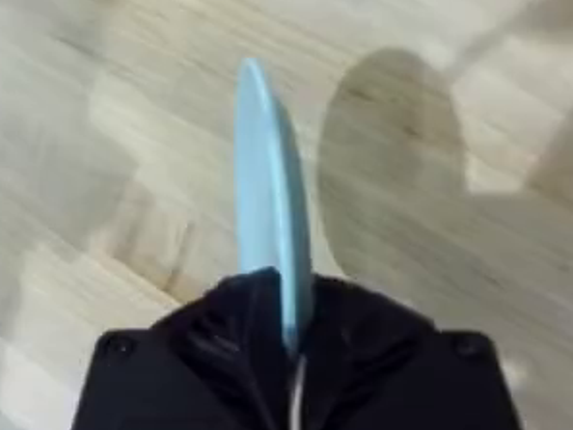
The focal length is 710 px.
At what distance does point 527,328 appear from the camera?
0.323 metres

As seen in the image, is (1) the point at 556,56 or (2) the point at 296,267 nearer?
(2) the point at 296,267

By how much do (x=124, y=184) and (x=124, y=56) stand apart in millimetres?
68

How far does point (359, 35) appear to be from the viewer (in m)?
0.330

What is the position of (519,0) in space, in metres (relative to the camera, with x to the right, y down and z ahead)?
(0.099, -0.091, 0.303)

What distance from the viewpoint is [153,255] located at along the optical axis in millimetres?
388

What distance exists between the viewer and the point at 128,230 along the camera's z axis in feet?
1.283

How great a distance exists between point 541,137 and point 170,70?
0.606 ft

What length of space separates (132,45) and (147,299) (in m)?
0.138

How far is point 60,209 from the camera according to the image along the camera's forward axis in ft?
1.329

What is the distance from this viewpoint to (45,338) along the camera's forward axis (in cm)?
42.4

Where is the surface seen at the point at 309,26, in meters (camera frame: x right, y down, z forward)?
(0.011, -0.089, 0.338)

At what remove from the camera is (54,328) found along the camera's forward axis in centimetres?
42.0

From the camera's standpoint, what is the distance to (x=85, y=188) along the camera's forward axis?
0.397m

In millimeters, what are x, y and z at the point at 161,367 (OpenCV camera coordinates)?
(-26, 32, 146)

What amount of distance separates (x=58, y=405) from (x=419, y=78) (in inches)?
11.33

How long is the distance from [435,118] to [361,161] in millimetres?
40

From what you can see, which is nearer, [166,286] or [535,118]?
[535,118]

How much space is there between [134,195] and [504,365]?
21.0 cm

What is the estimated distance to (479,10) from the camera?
0.310 meters

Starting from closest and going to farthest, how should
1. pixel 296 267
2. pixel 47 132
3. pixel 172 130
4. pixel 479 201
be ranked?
pixel 296 267 → pixel 479 201 → pixel 172 130 → pixel 47 132

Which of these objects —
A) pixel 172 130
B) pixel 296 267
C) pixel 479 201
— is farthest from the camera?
pixel 172 130

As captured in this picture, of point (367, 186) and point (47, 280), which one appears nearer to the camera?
point (367, 186)
